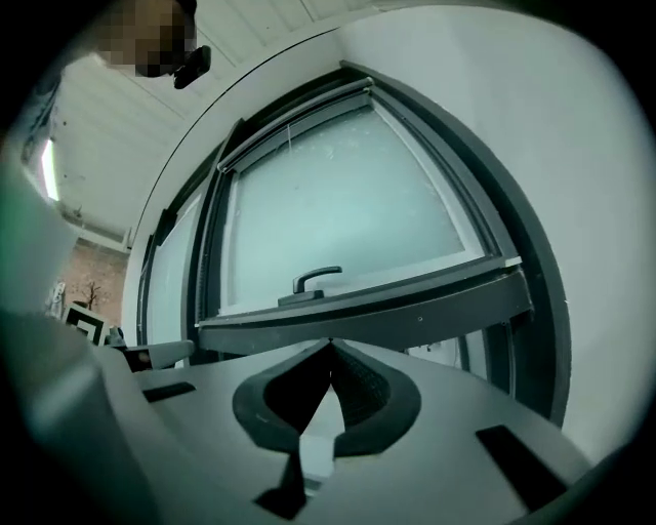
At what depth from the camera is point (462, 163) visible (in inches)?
8.25

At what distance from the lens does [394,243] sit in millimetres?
321

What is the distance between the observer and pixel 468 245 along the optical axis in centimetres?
24.3

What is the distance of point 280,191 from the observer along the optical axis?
51.4cm

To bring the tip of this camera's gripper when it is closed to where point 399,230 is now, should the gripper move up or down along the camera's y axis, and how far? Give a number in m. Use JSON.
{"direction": "up", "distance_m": 0.124}

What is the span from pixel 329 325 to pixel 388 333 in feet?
0.328

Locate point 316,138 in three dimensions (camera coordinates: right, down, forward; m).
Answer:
(-0.061, -0.501, 0.529)

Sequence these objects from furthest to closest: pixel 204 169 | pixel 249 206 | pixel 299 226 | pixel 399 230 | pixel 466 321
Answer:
pixel 204 169 > pixel 249 206 > pixel 299 226 > pixel 399 230 > pixel 466 321

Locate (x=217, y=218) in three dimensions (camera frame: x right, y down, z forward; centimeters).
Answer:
(-49.1, -18.8, 56.9)

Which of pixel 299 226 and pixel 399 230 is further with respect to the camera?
pixel 299 226

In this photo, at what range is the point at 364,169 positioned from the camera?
39.8cm

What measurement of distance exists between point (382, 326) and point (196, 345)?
59.1cm

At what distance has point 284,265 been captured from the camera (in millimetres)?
421

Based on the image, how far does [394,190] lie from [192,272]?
2.317ft

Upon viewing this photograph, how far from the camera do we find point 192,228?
1.726 feet

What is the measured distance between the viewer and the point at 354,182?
400 mm

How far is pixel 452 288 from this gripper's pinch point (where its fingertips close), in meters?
0.210

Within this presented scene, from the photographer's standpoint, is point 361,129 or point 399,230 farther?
point 361,129

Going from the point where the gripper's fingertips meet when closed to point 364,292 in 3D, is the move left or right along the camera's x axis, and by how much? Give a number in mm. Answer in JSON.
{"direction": "right", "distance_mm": 62}

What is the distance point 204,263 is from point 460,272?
0.725 m

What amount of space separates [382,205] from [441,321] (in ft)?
0.909

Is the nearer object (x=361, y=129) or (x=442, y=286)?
(x=442, y=286)

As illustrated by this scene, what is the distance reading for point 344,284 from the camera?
338mm

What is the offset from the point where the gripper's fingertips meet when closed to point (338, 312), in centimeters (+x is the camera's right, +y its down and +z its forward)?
(1.9, 3.1, 14.8)

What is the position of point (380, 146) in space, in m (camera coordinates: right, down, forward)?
(0.152, -0.358, 0.399)

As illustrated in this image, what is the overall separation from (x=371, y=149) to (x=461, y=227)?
1.143 ft

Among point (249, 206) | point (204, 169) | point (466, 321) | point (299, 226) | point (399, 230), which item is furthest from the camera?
point (204, 169)
